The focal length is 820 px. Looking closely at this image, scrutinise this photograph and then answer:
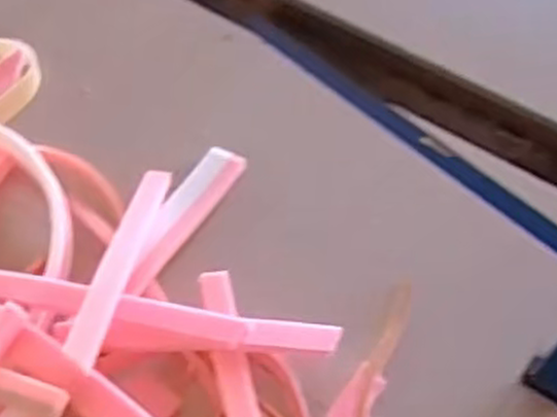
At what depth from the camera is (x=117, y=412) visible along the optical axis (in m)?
1.32

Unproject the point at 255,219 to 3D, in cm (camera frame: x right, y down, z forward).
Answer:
(-4.7, 2.4, 168.1)

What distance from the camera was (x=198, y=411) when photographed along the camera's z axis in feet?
4.67

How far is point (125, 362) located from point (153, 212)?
302 millimetres

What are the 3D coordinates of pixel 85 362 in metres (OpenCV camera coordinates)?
(-0.303, 0.243, 1.262)

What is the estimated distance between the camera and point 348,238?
156.7cm

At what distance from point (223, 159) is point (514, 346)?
66.0cm

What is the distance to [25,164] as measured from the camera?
1.59 m

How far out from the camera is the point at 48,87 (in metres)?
1.85

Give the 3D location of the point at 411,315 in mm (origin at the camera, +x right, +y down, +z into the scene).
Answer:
(232, 189, 1464)

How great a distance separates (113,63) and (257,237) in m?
0.51

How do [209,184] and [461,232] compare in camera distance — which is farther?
[209,184]

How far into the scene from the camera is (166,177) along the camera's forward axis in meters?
1.62

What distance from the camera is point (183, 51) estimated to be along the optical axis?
5.649 feet

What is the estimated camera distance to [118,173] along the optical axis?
1847 millimetres

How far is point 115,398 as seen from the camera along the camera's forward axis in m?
1.31

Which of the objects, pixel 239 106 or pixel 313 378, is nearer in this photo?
pixel 313 378

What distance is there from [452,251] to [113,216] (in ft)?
2.08

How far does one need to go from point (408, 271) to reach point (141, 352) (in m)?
0.49

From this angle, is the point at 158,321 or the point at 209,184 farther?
the point at 209,184

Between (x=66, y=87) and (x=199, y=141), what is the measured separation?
1.154 ft
